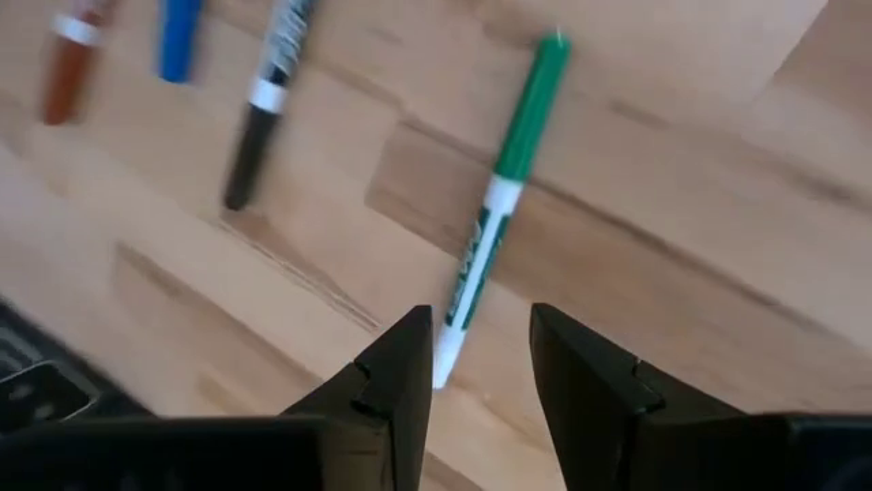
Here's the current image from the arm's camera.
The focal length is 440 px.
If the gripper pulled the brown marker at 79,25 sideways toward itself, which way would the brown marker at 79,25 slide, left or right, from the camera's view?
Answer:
right
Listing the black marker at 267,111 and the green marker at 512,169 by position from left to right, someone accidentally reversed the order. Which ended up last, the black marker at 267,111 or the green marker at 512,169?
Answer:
the black marker
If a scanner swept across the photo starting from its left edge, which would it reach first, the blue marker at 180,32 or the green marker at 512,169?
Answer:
the blue marker
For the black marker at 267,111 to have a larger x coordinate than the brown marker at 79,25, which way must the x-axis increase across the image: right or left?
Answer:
right
